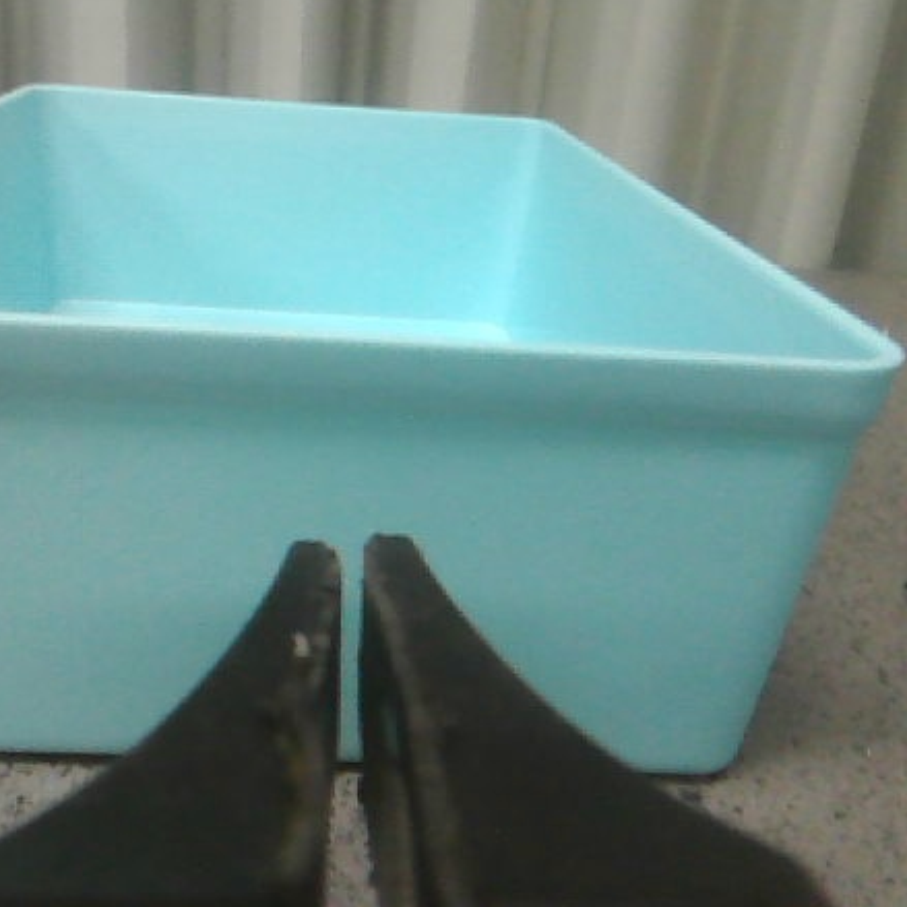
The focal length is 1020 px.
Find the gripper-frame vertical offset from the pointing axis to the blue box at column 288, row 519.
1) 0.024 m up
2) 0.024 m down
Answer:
2
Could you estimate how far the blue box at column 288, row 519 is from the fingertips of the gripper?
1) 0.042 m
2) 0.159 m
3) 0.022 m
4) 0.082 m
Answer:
4
